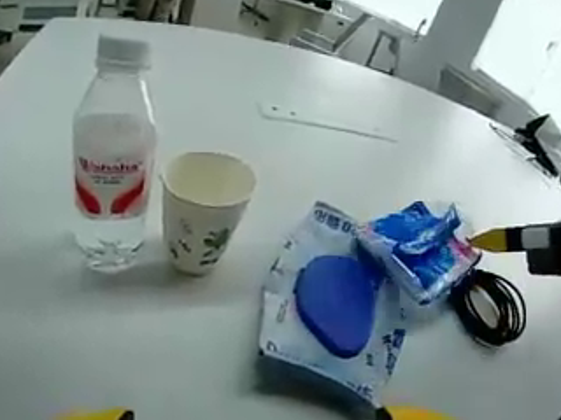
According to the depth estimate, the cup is 0.292 m from the camera.
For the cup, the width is 0.055 m.
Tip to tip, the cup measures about 0.095 m.
